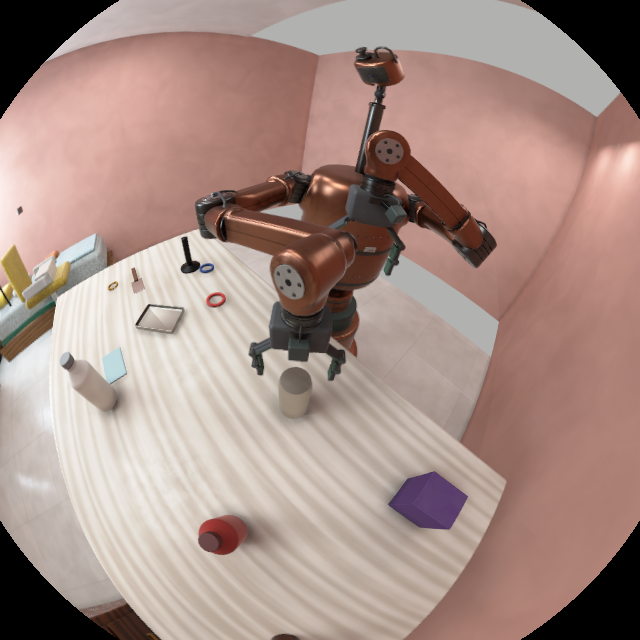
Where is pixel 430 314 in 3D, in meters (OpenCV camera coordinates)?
(1.162, -0.058, 2.202)

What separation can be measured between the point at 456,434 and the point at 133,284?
2173 mm

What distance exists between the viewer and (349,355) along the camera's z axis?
28.37 inches

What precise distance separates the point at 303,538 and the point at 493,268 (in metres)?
3.022

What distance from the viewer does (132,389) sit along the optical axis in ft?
1.639

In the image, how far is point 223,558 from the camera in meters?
0.266

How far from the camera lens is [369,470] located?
47.4 cm

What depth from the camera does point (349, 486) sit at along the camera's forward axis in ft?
1.448

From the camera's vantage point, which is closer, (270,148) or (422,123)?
(422,123)

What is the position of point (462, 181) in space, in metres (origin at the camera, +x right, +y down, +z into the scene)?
(1.657, -1.610, 1.937)

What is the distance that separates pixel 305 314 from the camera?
29.7cm

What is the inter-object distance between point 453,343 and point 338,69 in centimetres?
415.1

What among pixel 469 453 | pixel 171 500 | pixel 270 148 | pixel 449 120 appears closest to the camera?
pixel 171 500

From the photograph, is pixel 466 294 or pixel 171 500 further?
pixel 466 294

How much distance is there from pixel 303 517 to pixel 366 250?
0.833 metres

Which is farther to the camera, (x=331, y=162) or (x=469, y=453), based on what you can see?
(x=331, y=162)

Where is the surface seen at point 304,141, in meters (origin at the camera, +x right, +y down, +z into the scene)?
(-0.269, -3.101, 3.102)

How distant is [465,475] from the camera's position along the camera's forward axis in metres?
0.458

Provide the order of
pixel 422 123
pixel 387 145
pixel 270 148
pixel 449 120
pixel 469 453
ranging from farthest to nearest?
pixel 270 148 > pixel 422 123 > pixel 449 120 > pixel 469 453 > pixel 387 145

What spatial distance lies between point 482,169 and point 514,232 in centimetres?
79.5

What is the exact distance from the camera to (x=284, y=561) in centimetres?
29.0

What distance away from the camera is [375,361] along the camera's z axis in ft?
5.563

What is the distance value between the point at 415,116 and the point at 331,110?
55.22 inches
